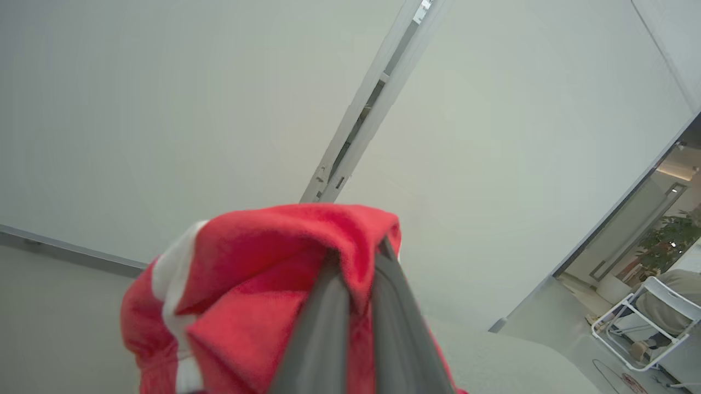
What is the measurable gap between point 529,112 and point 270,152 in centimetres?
65.8

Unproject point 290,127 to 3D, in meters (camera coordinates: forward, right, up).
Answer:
(0.590, -0.133, 0.153)

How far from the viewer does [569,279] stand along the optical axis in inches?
135.66

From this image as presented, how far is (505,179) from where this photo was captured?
76.5cm

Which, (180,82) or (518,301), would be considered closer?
(180,82)

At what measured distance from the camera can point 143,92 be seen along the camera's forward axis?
0.498 meters

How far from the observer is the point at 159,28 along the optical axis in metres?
0.456

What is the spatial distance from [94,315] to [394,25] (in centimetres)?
88.7

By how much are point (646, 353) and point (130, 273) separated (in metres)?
3.569

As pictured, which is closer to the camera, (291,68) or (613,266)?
(291,68)

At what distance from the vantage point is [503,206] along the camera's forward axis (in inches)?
31.94

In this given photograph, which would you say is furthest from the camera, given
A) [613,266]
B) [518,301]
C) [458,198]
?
[613,266]

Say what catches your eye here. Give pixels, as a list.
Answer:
- red fabric [247,306]

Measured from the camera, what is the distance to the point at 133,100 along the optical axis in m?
0.501

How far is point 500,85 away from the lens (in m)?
0.631

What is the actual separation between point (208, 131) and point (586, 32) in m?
0.889

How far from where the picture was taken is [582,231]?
37.30 inches

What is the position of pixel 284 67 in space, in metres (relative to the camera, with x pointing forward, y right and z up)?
(0.532, -0.133, 0.259)
